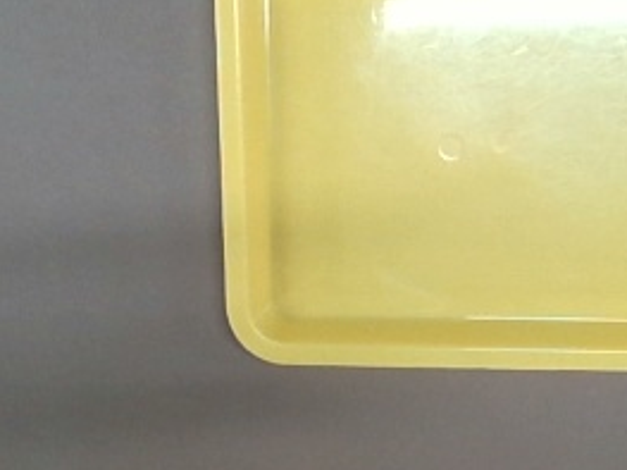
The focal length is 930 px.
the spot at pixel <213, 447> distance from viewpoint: 0.616 metres
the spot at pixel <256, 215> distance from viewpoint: 0.576 metres
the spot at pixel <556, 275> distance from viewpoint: 0.574 metres
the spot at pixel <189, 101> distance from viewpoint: 0.583 metres
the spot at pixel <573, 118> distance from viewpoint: 0.559 metres
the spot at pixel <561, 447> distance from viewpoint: 0.588 metres
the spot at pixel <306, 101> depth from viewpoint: 0.576 metres
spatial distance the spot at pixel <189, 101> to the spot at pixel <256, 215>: 0.081 metres
